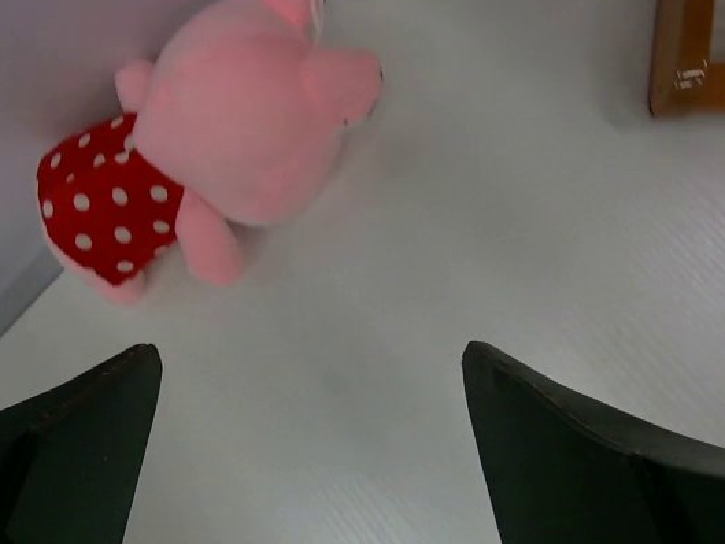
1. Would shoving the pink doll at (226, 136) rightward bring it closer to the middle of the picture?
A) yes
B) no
A) yes
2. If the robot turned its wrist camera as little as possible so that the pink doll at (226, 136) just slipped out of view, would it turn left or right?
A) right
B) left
A) right
